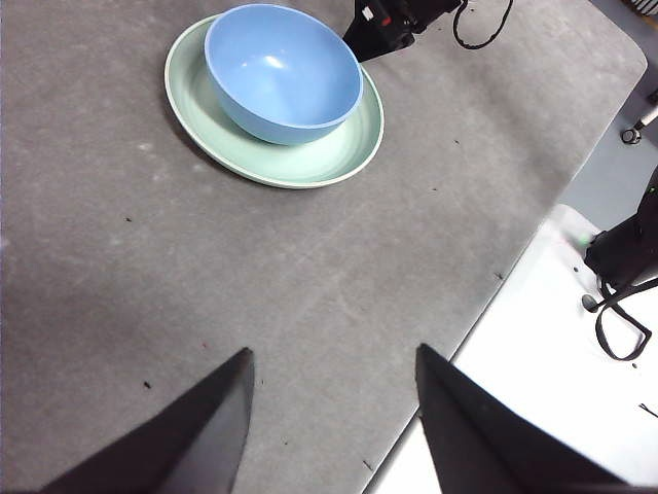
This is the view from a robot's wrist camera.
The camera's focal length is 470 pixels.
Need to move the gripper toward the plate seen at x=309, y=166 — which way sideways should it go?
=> Left
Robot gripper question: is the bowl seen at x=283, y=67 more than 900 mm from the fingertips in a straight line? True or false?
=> False
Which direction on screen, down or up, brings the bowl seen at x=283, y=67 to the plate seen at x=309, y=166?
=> Down
